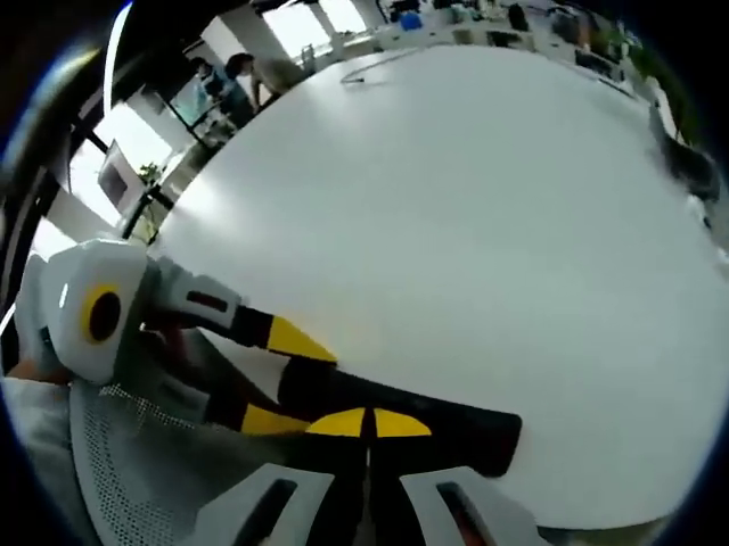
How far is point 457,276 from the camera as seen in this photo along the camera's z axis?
0.158 meters

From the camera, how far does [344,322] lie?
0.572 ft

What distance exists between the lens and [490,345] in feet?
0.435

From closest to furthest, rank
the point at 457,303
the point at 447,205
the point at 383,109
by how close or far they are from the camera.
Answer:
1. the point at 457,303
2. the point at 447,205
3. the point at 383,109

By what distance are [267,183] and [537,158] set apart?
357 millimetres

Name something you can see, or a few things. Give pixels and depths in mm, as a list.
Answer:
- remote [456,428]: 105 mm

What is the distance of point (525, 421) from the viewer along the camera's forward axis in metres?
0.105

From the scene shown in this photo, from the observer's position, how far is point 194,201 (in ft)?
1.489

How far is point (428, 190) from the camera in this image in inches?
7.82

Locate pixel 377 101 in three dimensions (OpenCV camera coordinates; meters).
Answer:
(0.019, -0.345, 0.330)

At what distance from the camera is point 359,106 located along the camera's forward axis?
34.3 cm

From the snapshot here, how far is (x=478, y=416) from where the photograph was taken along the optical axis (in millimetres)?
104

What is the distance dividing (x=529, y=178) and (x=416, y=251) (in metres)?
0.137

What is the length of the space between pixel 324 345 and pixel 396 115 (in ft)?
1.082

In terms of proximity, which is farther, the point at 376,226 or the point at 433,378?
the point at 376,226

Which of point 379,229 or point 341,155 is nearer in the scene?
point 379,229

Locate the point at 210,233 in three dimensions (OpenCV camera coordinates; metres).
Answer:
(-0.256, -0.098, 0.325)

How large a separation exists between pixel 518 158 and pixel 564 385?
0.692 ft
